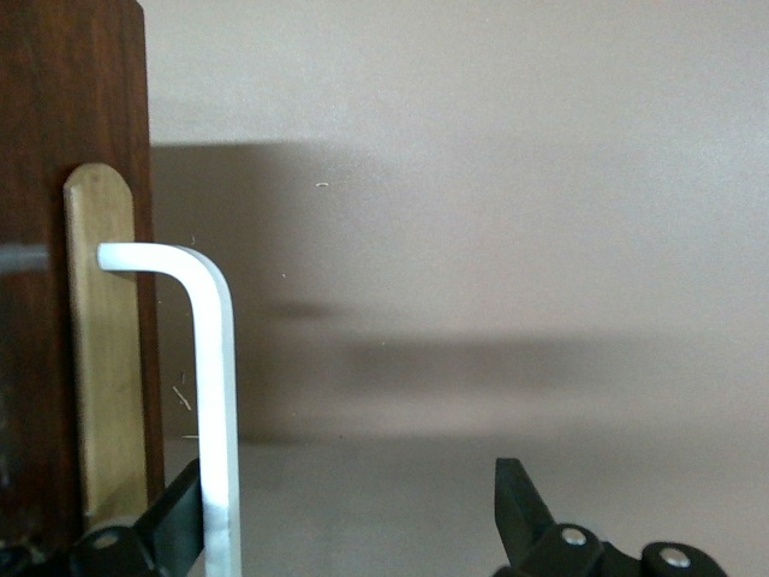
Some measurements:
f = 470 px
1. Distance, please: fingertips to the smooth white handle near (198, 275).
From the fingertips, the distance to the smooth white handle near (198, 275) comes to 8.7 cm.
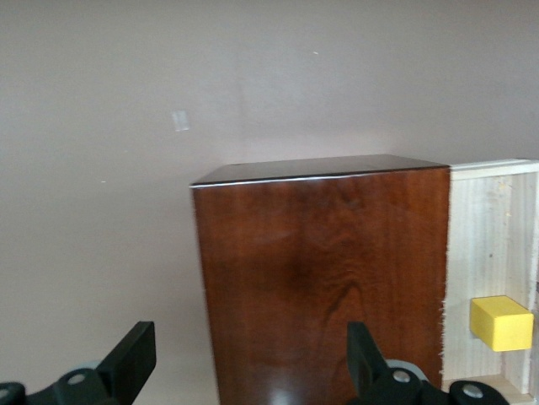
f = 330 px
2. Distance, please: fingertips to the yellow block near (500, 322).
From the fingertips, the distance to the yellow block near (500, 322) comes to 38.1 cm.
